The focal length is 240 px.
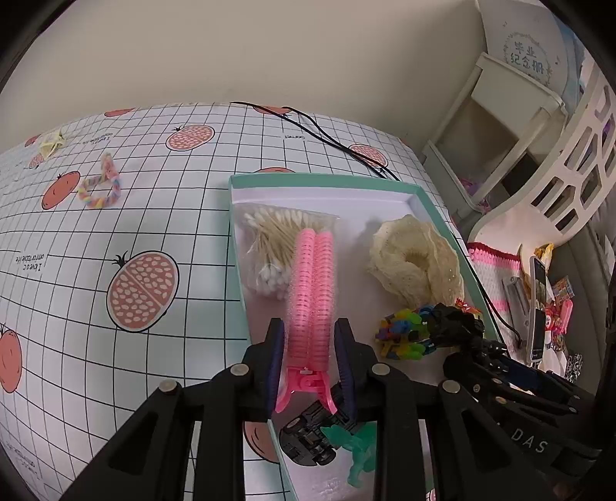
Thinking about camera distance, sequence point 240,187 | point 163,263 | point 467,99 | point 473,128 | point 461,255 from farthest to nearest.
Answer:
point 473,128
point 467,99
point 461,255
point 240,187
point 163,263

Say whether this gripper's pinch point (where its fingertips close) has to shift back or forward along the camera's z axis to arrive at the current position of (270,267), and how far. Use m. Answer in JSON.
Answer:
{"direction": "forward", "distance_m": 0.029}

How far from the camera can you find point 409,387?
6.6 centimetres

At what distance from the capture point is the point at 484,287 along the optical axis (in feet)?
0.88

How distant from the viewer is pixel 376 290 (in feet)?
0.67

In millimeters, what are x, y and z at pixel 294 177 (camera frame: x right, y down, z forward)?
(-12, -83, 214)

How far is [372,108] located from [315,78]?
13.2cm

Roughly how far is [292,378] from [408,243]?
16.3 centimetres

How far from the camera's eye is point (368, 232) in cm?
23.6

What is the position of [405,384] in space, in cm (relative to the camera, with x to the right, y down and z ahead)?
(3.3, 4.0, 6.8)

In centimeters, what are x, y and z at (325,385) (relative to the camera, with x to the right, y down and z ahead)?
(1.0, 6.3, 11.2)

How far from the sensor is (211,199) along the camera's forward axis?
211 millimetres

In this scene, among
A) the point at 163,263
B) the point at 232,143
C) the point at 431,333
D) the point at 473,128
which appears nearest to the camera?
the point at 431,333

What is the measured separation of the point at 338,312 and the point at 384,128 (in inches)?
17.55

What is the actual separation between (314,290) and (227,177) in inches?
6.79

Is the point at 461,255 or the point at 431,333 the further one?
the point at 461,255

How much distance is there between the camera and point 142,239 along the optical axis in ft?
0.56

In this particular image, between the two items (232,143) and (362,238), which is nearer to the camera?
(362,238)

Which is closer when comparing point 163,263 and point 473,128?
point 163,263

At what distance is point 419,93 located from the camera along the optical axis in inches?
13.97

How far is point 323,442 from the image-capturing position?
0.11 metres

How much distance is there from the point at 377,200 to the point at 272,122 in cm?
20.1

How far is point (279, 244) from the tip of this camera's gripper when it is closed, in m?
0.06

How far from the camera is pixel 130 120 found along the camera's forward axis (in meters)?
0.25

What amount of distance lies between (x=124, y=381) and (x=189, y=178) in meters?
0.20

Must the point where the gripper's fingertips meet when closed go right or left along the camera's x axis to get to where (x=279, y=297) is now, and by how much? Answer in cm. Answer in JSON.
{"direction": "left", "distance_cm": 1.9}

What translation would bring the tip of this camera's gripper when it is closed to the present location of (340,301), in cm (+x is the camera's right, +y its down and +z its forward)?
(2.7, -0.5, 5.7)
